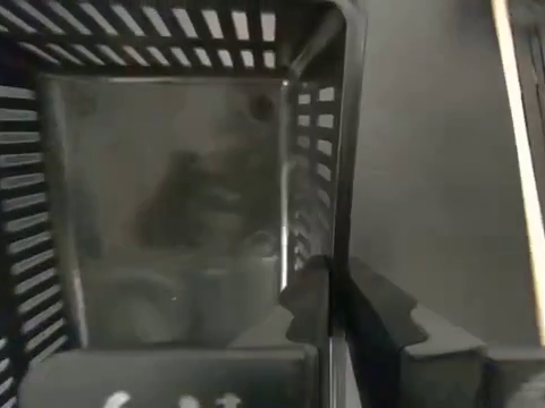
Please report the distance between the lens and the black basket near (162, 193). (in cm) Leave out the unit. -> 20
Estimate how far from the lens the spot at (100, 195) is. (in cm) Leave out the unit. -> 20
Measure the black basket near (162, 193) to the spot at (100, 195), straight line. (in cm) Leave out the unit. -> 3
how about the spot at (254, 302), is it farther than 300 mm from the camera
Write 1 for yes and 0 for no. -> 0
